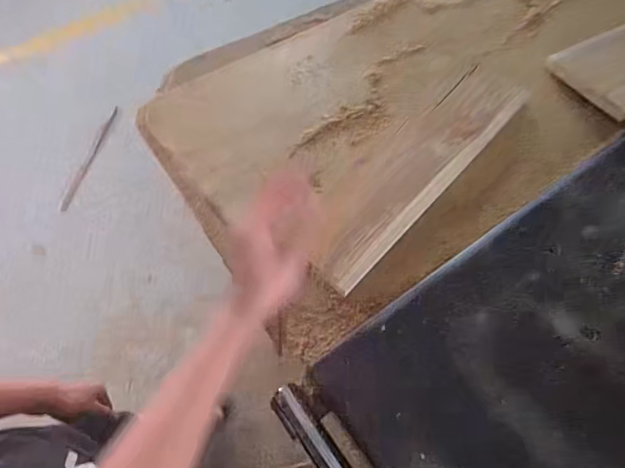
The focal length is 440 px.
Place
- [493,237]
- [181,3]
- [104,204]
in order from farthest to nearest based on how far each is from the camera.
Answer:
[181,3]
[104,204]
[493,237]

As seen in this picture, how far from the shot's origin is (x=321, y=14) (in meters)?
0.94

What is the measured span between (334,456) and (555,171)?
566 mm

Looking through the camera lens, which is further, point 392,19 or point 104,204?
point 104,204

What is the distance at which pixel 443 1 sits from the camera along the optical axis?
0.91 metres

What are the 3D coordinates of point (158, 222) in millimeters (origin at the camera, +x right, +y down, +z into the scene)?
(-572, -44, 1658)

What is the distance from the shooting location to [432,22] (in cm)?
88.7

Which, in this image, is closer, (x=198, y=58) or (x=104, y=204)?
(x=198, y=58)

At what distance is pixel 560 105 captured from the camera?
2.625ft

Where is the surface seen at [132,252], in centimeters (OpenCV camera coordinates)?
(-66.4, 6.8, 164.6)

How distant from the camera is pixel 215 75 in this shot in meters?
0.84

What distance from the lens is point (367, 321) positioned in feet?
2.04

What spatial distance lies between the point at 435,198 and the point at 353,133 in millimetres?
186

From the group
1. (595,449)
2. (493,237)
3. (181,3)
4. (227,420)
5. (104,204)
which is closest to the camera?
(595,449)

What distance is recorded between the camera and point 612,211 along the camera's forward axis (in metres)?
0.69

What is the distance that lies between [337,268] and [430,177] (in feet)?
0.72

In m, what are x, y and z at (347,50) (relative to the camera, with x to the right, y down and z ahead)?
(0.068, -0.358, 0.863)

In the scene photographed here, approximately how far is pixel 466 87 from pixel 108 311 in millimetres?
1395

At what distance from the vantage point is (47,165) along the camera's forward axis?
1893mm

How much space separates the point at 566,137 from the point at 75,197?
5.310 feet

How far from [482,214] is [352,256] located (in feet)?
0.83

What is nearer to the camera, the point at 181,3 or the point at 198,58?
the point at 198,58

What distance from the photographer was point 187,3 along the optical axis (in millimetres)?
2219
